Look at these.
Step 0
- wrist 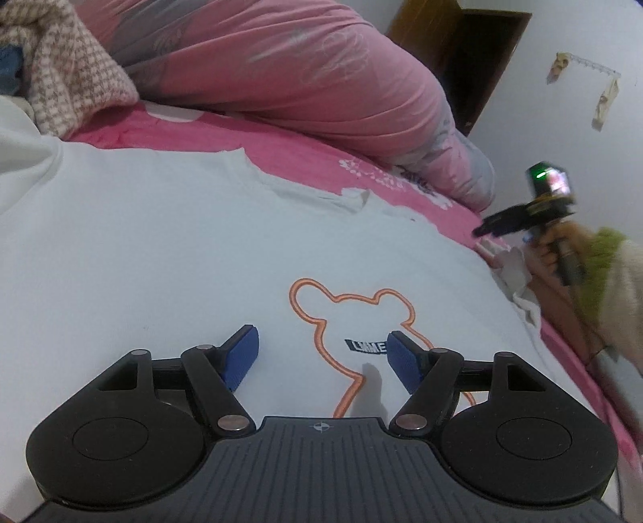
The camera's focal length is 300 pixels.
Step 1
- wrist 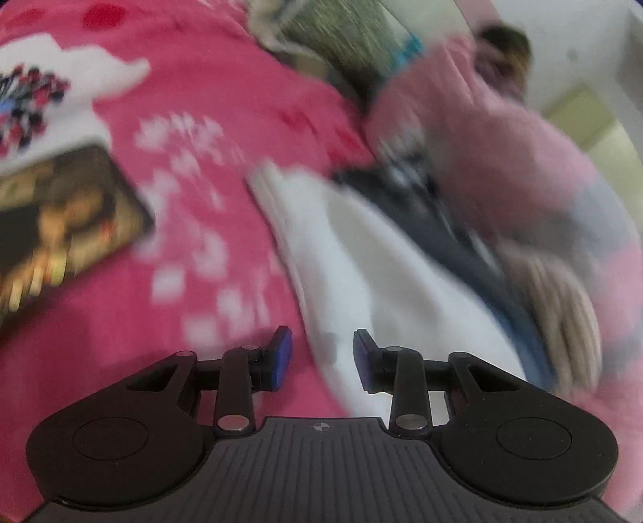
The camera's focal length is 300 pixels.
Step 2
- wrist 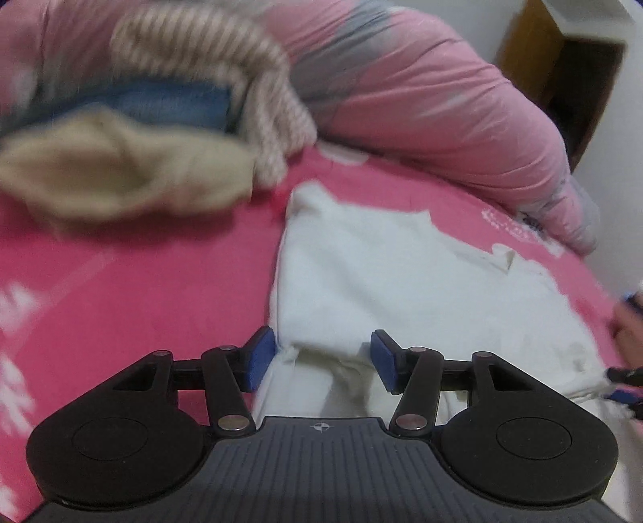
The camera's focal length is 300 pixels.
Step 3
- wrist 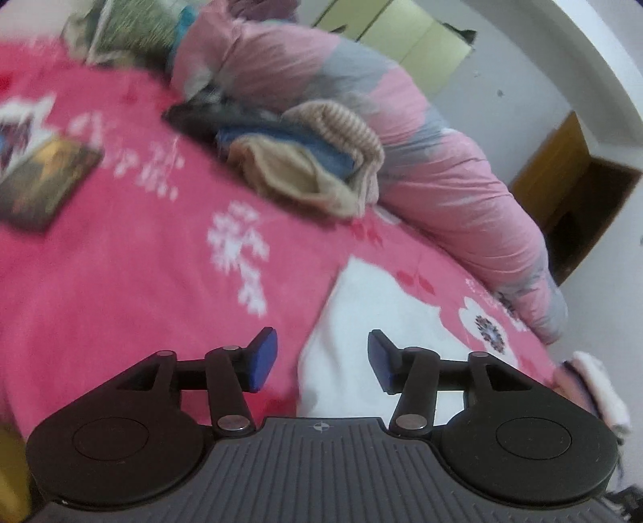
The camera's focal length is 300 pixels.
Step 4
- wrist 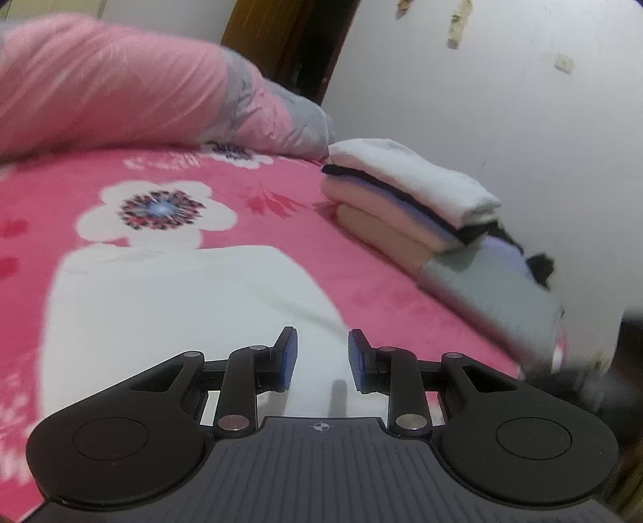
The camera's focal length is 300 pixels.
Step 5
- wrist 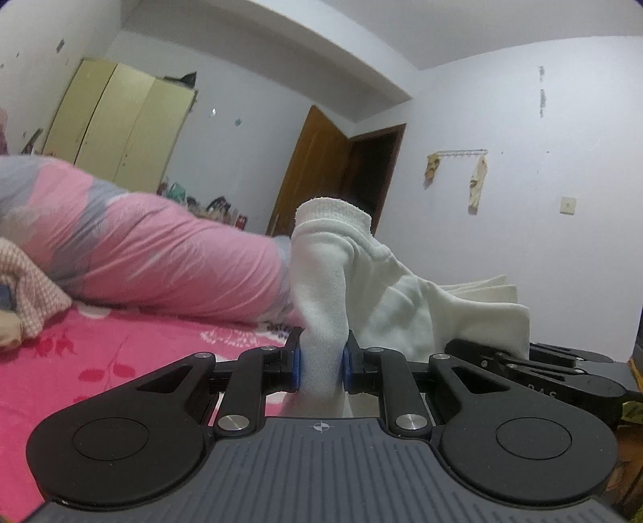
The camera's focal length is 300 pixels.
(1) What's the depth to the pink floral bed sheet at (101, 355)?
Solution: The image puts the pink floral bed sheet at (101, 355) at a depth of 44.1 cm.
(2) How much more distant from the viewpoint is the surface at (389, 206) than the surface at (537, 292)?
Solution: The surface at (389, 206) is farther from the camera than the surface at (537, 292) by 106.7 cm.
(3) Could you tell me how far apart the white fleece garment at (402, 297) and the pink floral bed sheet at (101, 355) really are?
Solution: Measured in 3D, the distance from the white fleece garment at (402, 297) to the pink floral bed sheet at (101, 355) is 55.7 cm.
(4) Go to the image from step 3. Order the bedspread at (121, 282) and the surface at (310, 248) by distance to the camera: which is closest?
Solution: Of the bedspread at (121, 282) and the surface at (310, 248), the lower depth value goes to the bedspread at (121, 282).
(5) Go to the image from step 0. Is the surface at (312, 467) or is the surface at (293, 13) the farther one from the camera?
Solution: Of the surface at (312, 467) and the surface at (293, 13), the more distant from the viewpoint is the surface at (293, 13).
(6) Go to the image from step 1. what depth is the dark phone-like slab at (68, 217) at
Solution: Looking through the camera, the dark phone-like slab at (68, 217) is about 9.8 cm away.
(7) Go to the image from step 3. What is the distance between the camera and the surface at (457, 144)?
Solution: Along the camera's viewing axis, the surface at (457, 144) is 66.6 cm out.
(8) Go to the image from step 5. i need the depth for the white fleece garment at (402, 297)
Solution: The distance from the camera to the white fleece garment at (402, 297) is 17.6 cm.
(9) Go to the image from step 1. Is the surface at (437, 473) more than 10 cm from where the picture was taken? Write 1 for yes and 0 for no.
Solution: 0
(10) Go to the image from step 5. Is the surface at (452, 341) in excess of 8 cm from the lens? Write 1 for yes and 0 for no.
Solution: 1
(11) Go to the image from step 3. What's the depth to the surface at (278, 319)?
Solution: The surface at (278, 319) is at a depth of 25.0 cm.
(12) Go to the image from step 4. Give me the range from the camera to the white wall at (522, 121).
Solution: Along the camera's viewing axis, the white wall at (522, 121) is 100.0 cm out.
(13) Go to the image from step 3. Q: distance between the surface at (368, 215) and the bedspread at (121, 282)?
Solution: A straight line from the surface at (368, 215) to the bedspread at (121, 282) would be 57.8 cm long.
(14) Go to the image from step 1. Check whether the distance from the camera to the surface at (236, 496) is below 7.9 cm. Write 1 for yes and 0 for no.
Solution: 1
